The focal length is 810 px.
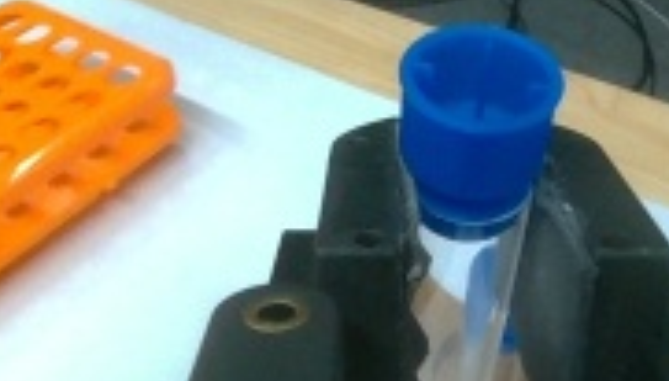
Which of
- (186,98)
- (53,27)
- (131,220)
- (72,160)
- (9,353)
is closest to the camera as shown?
(9,353)

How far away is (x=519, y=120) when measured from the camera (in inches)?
2.55

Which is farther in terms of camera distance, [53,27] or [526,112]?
[53,27]

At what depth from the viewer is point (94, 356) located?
1.036ft

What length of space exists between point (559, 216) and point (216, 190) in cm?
30.7

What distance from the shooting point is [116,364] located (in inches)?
12.28

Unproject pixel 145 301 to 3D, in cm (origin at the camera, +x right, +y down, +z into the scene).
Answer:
(-7.6, 4.4, 33.2)

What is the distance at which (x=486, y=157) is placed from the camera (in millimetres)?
66

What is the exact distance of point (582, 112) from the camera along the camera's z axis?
16.84 inches

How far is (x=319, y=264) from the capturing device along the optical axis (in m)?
0.07

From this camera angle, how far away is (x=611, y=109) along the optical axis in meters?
0.43

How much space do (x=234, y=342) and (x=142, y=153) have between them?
0.32 meters

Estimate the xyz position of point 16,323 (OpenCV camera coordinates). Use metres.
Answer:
(-0.126, 0.053, 0.330)

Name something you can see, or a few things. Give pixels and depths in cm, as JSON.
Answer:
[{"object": "blue cap", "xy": [482, 123], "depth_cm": 6.5}]

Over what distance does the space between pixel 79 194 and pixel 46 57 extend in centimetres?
7.4

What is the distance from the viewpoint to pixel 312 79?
0.43 meters

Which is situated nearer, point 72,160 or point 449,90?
point 449,90

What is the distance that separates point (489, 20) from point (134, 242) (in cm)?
138.3
